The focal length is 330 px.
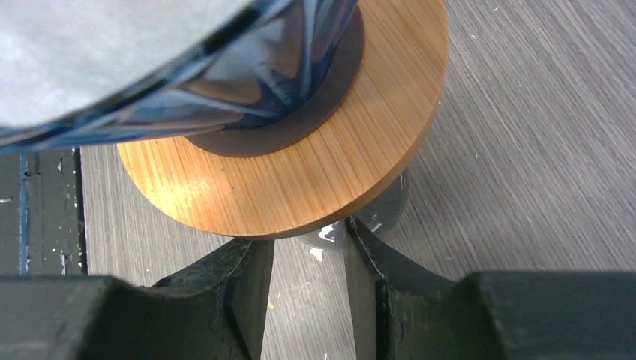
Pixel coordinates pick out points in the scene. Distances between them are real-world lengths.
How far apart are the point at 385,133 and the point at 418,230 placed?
0.131 metres

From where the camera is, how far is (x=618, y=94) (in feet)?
0.626

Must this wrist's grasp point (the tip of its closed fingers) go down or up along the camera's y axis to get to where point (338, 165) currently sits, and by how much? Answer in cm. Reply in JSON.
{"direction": "up", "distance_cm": 2.3}

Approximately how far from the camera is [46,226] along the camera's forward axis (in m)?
0.290

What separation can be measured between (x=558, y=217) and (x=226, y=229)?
0.187 m

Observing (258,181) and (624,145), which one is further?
(624,145)

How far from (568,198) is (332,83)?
17.1 cm

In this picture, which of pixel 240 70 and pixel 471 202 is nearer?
pixel 240 70

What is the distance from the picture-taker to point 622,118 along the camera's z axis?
0.187 metres

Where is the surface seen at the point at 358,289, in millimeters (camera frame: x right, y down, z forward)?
(13, 32, 98)

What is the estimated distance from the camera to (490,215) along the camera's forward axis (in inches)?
7.62

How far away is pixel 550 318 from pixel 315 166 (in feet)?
0.228

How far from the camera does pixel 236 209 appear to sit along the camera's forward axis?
9.9 cm

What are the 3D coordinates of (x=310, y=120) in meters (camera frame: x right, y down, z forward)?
(-0.001, -0.019, 0.095)

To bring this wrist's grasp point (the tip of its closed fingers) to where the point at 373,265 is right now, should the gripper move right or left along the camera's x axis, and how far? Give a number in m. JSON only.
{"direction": "right", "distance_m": 0.019}

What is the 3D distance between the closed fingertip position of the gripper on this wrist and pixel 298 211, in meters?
0.056

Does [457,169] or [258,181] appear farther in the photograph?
[457,169]

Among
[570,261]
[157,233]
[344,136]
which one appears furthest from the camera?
[157,233]

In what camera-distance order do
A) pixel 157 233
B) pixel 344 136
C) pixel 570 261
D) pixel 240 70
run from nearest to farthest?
pixel 240 70 → pixel 344 136 → pixel 570 261 → pixel 157 233

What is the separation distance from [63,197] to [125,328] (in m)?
0.330

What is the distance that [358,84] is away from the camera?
0.095m

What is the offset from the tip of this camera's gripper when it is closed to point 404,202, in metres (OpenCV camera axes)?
(0.061, -0.006, 0.060)

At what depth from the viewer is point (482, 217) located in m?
0.195

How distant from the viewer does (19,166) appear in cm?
31.7

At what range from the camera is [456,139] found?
211mm

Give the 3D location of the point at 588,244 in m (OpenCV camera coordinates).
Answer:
(0.151, 0.033, 0.176)
